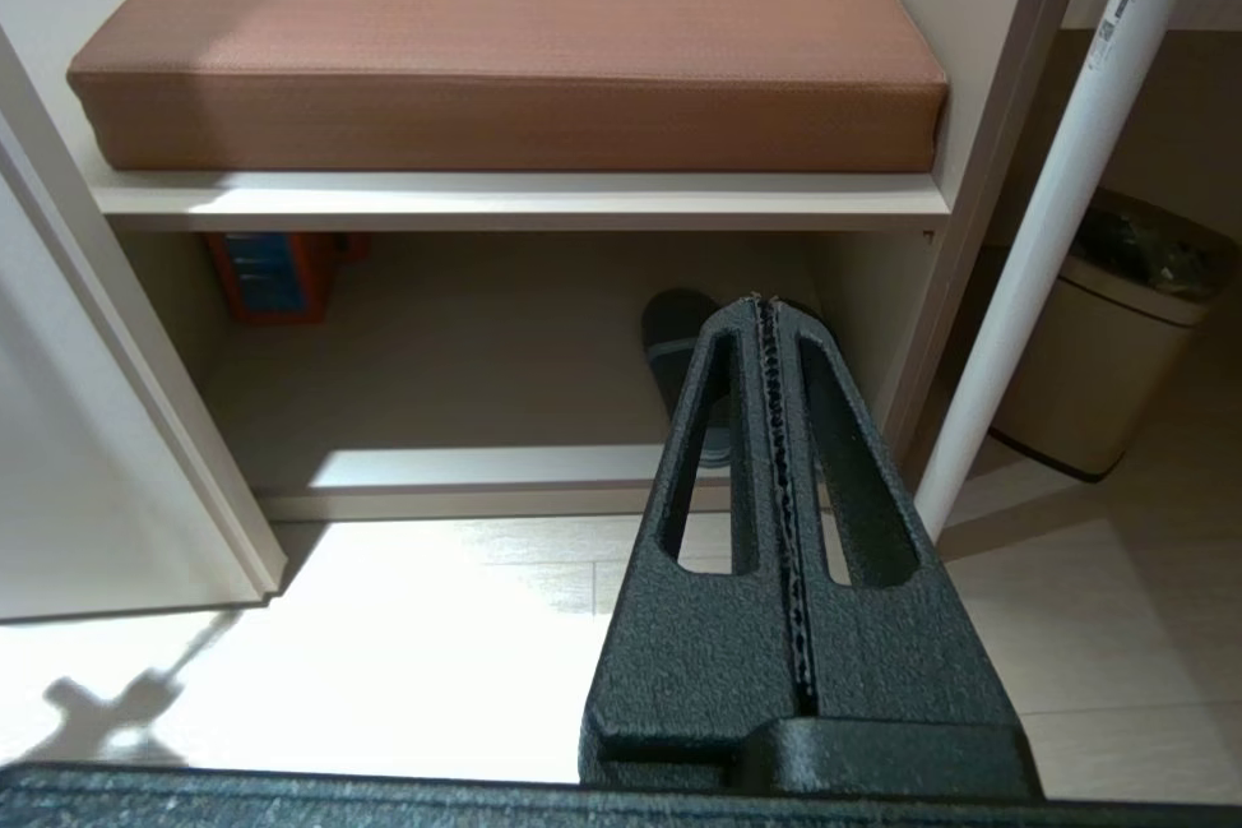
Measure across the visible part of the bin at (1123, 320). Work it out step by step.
Real size ≈ 32.9 cm
Endpoints: (1056, 469), (1173, 213)
Size in pixels = sqrt((1173 - 1056)^2 + (469 - 213)^2) = 281 px
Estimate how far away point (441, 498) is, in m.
0.917
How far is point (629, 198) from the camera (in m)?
0.675
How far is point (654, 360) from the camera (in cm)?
101.4
